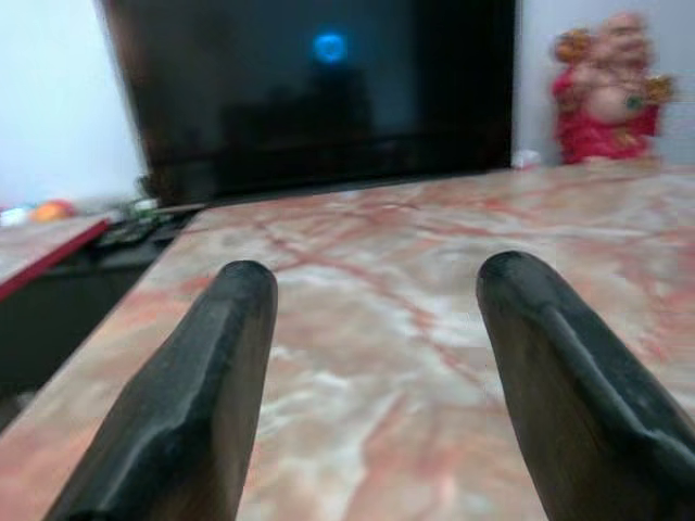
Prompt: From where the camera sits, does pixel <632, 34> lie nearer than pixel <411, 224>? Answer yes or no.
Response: no

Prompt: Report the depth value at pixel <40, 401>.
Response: ~13.2 inches

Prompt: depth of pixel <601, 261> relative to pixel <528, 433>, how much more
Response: ~14.6 inches

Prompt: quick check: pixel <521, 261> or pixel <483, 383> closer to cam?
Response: pixel <521, 261>

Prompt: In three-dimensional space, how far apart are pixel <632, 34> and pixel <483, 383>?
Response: ~50.1 inches

